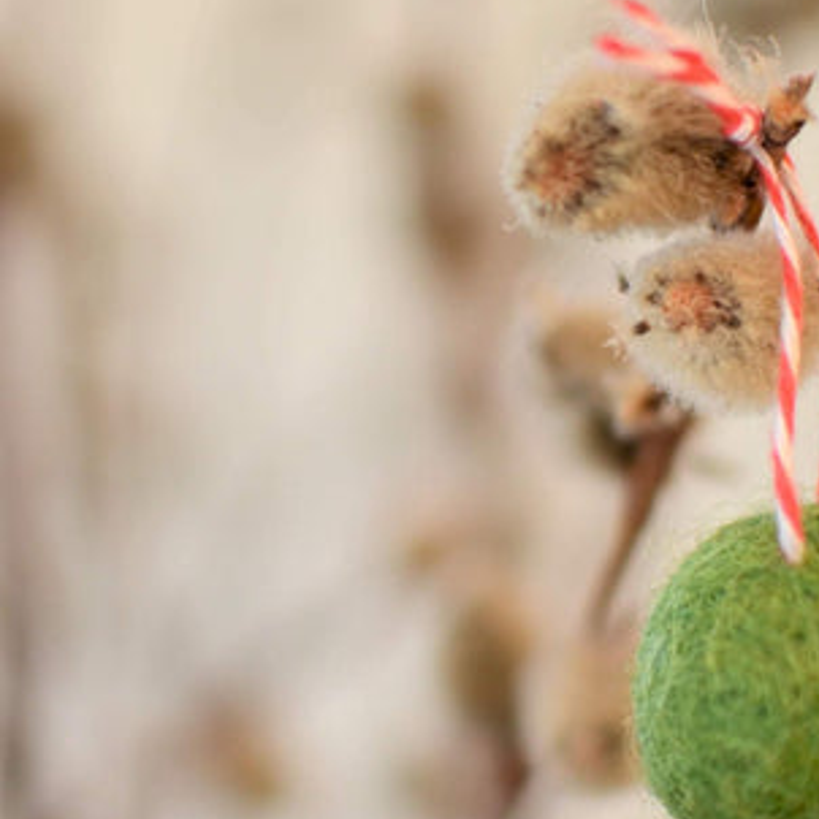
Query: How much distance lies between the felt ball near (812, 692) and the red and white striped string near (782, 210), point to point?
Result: 3.3 cm
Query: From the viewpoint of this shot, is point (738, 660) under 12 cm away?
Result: No
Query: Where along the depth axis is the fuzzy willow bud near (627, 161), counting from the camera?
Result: 20.0 cm
